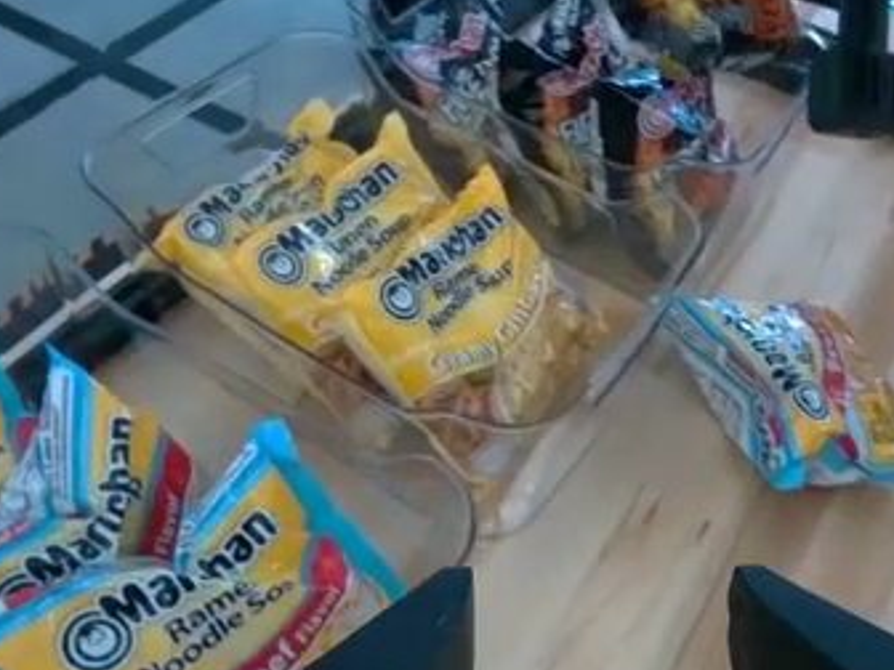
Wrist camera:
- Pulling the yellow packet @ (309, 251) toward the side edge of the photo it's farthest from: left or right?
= right
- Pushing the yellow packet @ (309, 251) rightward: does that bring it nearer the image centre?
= yes
